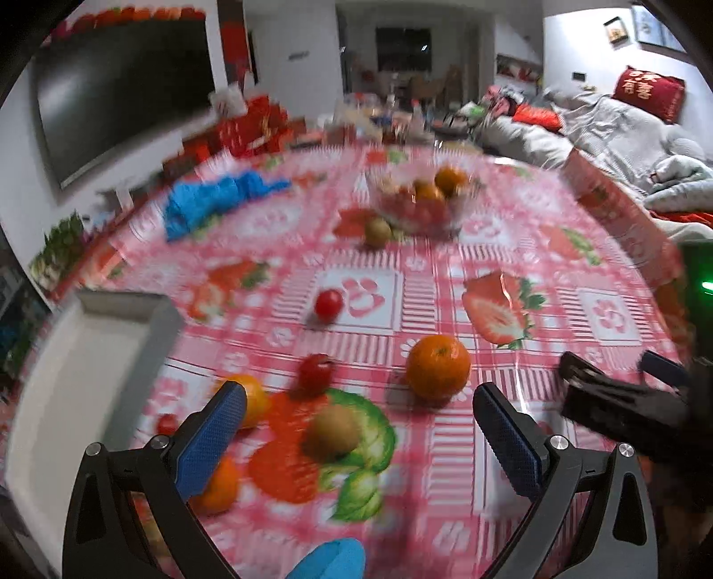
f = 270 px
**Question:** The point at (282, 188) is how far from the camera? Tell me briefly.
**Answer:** 393 millimetres, roughly.

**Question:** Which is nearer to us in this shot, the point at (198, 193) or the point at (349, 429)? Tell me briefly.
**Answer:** The point at (349, 429) is closer.

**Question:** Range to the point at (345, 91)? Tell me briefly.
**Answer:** Approximately 3592 millimetres.

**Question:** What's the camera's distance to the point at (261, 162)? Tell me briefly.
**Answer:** Roughly 517 millimetres from the viewpoint.

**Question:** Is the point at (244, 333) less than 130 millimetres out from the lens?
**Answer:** no

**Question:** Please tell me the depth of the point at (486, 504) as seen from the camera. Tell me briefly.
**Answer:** Around 108 millimetres.

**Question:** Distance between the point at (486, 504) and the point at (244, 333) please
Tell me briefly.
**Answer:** About 205 millimetres apart.

